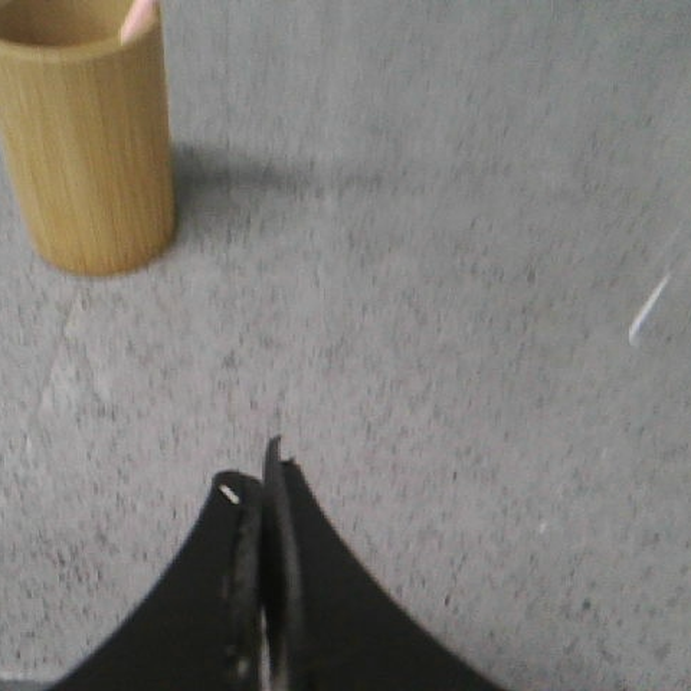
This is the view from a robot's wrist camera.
**From the fingertips, how far forward (along the gripper axis) is the taller bamboo holder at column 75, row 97? Roughly is fine.**
roughly 8 inches

**what's the in-plane offset to the taller bamboo holder from the tool tip's line
Roughly is fine.**
3 inches left, 2 inches up

**My fingers need to get to the pale pink chopstick. Left or right, up or down, forward or back, by how much each? Roughly is fine.**
2 inches left, 3 inches up, 8 inches forward

